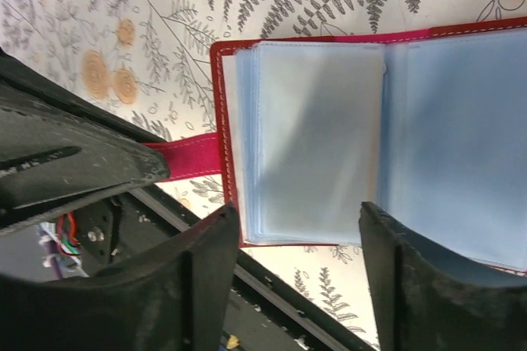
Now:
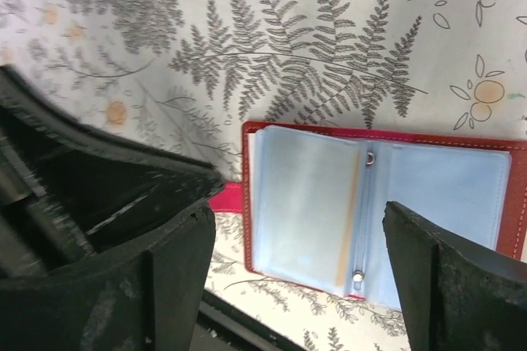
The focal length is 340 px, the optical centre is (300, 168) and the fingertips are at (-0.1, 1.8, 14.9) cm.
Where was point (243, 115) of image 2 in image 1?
[242, 25]
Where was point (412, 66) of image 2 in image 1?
out of view
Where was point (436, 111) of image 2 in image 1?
[455, 2]
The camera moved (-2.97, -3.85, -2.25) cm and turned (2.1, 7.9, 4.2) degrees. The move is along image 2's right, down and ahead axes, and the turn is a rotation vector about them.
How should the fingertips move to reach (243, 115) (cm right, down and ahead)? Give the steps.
Match in image 1: (242, 25)
Lens distortion: small
With the camera's turn undone = (242, 25) rotated by (-2.1, -7.9, -4.2) degrees = (183, 41)
Shift in y = 41 − 115 = -74 px
Pixels from centre = 41 − 168 = -127 px
Depth = (focal length × move down − pixels from centre × move ahead) ÷ shift = (340 × (-3.85) − (-127) × (-2.25)) ÷ (-74) = (-1309 − 285.75) ÷ (-74) = -1594.75 ÷ (-74) = 21.6 cm
Right of the camera = (x − centre x) × depth ÷ focal length = (243 − 300) × 21.6 ÷ 340 = -3.6 cm
Down from the camera = (y − centre y) × depth ÷ focal length = (115 − 168) × 21.6 ÷ 340 = -3.4 cm
Offset = (right, down, depth) − fingertips = (-3.6, -3.4, 21.6) − (-0.1, 1.8, 14.9) = (-3.5, -5.2, 6.7) cm
If I closed now, would that point be between the fingertips? no
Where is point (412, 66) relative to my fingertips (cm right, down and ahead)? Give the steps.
Match in image 1: out of view, so can't triangulate
Depth ≈ 17.1 cm
Right of the camera = (x − centre x) × depth ÷ focal length = (412 − 300) × 17.1 ÷ 340 = 5.6 cm
Down from the camera = (y − centre y) × depth ÷ focal length = (66 − 168) × 17.1 ÷ 340 = -5.1 cm
Offset = (right, down, depth) − fingertips = (5.6, -5.1, 17.1) − (-0.1, 1.8, 14.9) = (5.7, -6.9, 2.2) cm
If I closed now, would that point be between the fingertips? no
